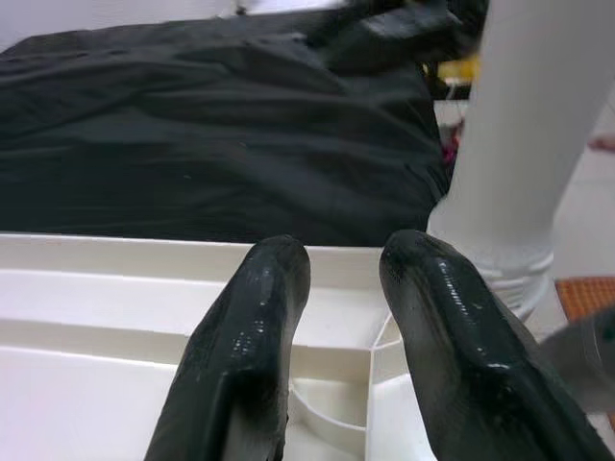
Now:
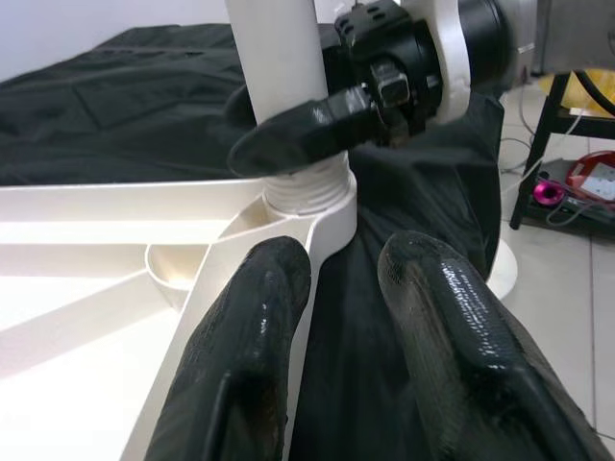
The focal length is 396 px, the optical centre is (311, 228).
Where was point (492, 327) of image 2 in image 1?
on the gripper
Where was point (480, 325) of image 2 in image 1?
on the gripper
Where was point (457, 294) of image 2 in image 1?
on the gripper
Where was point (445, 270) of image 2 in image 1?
on the gripper
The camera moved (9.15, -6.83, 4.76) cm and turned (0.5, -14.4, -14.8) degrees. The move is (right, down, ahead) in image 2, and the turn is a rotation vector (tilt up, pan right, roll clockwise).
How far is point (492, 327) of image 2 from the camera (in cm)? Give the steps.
Match in image 1: it moves with the camera, so can't triangulate
Estimated depth ~ 6.0 cm
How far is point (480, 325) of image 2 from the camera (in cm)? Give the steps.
Match in image 1: it moves with the camera, so can't triangulate
Estimated depth ~ 6.1 cm
